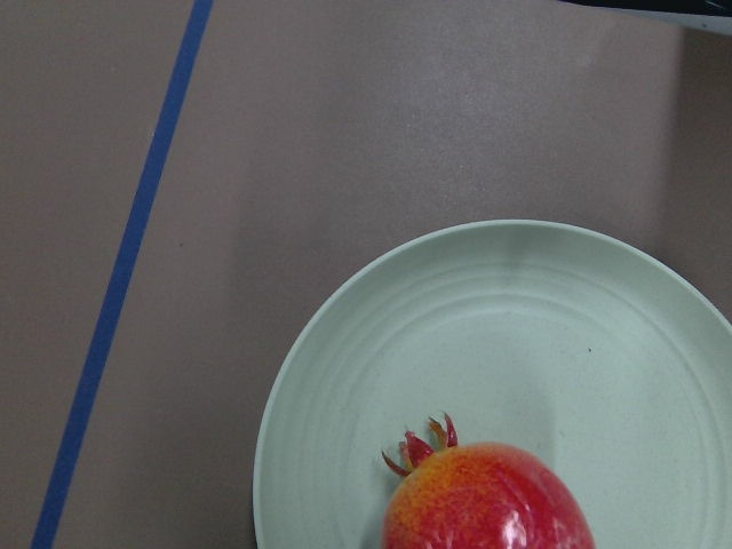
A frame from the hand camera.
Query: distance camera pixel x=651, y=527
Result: 9.5 inches
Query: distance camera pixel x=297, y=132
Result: 10.9 inches
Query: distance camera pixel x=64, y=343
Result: 10.3 inches
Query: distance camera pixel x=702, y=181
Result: 10.7 inches
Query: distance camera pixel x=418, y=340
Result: 10.0 inches
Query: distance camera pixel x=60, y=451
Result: 10.0 inches
